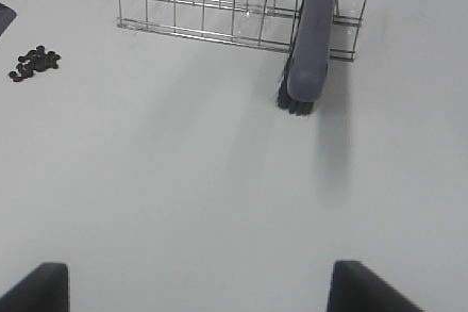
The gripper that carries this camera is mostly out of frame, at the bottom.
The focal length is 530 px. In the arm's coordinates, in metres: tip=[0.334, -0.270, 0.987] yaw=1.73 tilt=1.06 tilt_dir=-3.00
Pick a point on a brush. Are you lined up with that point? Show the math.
Brush: at (311, 30)
Where the gripper would land if lowered vertically: below the image
Offset right in the image ≈ 0.113 m
Offset up in the image ≈ 0.337 m
Image right, in the arm's axes = (cos(yaw), sin(yaw)) = (cos(1.73), sin(1.73)) = (-0.159, 0.987)
Image up, in the arm's axes = (-sin(yaw), cos(yaw)) = (-0.987, -0.159)
Move = offset right × image right + offset up × image up = 0.113 × (-0.159, 0.987) + 0.337 × (-0.987, -0.159) = (-0.351, 0.058) m
Target = tip + move = (0.334, -0.270) + (-0.351, 0.058) = (-0.017, -0.212) m
Length of the move = √((-0.351)² + 0.058²) = 0.356 m
Lined up (within 0.02 m)? 0.356 ≥ 0.02, so no
